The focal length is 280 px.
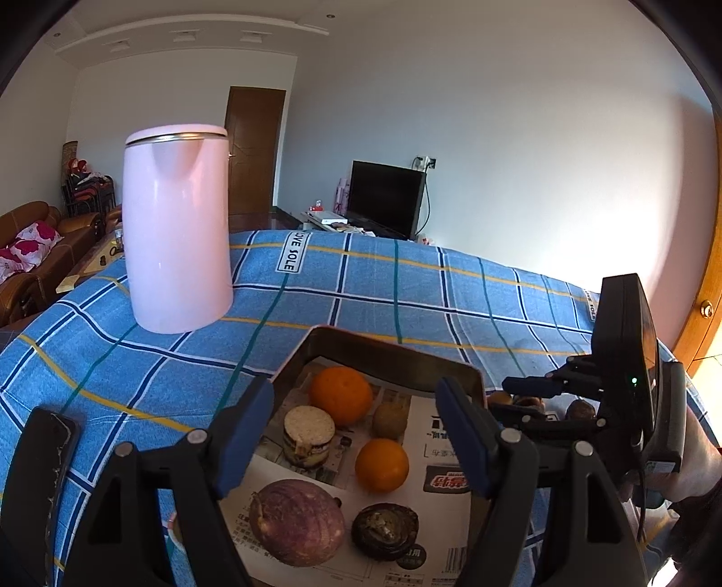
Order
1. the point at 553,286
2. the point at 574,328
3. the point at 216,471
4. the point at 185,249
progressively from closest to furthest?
1. the point at 216,471
2. the point at 185,249
3. the point at 574,328
4. the point at 553,286

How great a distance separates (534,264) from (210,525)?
147.9cm

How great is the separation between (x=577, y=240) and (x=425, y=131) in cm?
119.1

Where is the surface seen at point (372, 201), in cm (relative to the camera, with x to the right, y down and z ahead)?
(13.7, -77.0, 186.6)

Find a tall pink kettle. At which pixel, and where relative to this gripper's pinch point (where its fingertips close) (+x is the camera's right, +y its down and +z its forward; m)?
(177, 226), offset (-0.167, -0.113, 0.085)

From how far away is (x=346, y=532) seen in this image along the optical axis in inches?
4.87

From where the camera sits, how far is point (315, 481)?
15.3 cm

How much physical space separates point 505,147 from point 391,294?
133.8 centimetres

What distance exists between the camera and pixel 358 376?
200 millimetres

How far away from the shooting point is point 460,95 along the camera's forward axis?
3.983 ft

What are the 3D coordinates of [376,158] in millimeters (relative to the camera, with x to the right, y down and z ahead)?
(188, -1213, 1992)

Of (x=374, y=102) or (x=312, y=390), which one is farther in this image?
(x=374, y=102)

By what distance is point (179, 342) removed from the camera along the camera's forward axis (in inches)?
9.59

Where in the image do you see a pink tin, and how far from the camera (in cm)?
[397,357], 22.7 cm

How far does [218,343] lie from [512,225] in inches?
56.56

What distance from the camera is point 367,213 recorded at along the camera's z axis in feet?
6.38

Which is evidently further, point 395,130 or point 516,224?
point 395,130

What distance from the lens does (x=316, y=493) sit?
0.11m

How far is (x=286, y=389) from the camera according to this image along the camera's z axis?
20.4 centimetres
